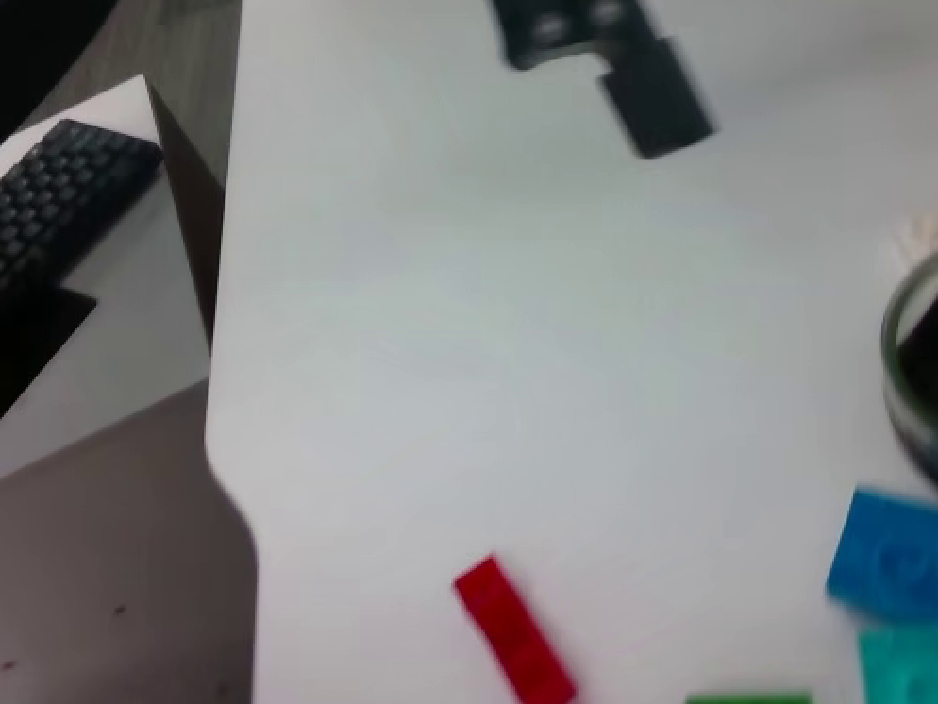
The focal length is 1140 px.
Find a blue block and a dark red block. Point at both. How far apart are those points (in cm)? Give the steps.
Blue block: pixel (903, 557), depth ≈ 30.2 cm
Dark red block: pixel (533, 670), depth ≈ 31.7 cm
Offset across the image ≈ 10.2 cm
Depth offset = 31.7 - 30.2 = 1.5 cm
Straight-line distance = √(offset across the image² + depth offset²) = √(10.2² + 1.5²) = 10.3 cm
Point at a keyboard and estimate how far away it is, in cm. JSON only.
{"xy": [63, 195], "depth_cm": 86.4}
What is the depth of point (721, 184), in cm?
41.6
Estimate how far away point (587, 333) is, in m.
0.394
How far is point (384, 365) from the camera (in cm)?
41.5
